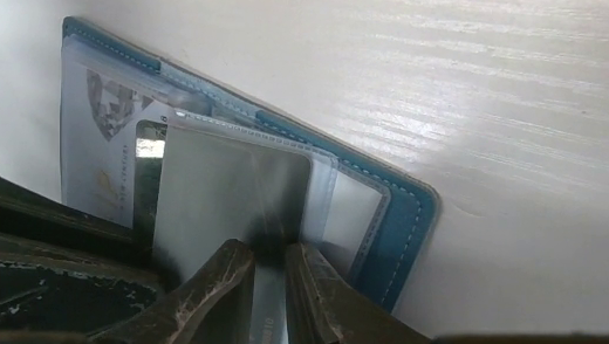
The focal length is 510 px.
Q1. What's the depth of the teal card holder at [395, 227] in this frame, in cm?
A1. 13.4

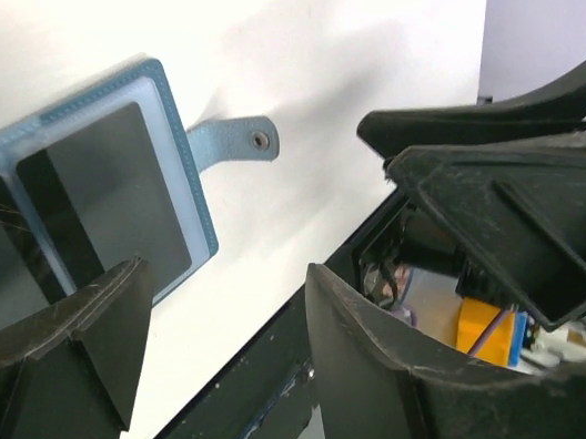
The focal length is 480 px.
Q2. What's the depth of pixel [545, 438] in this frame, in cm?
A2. 3.8

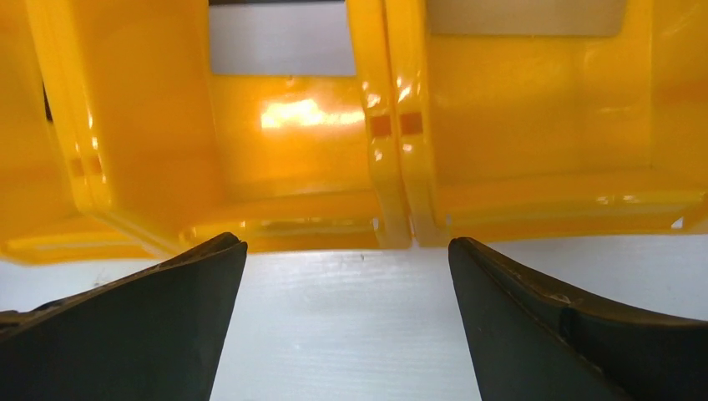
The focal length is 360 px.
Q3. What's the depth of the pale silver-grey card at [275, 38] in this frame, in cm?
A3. 19.3

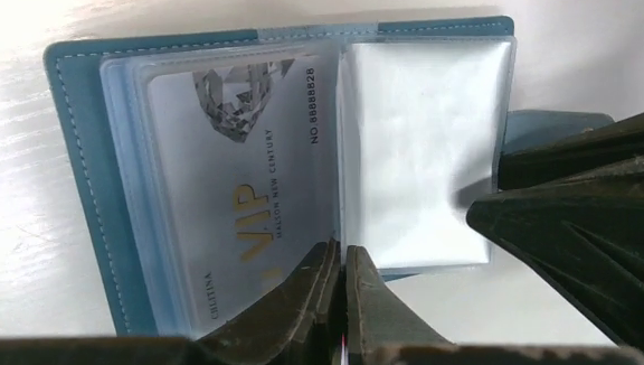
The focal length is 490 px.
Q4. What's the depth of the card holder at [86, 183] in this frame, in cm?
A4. 15.7

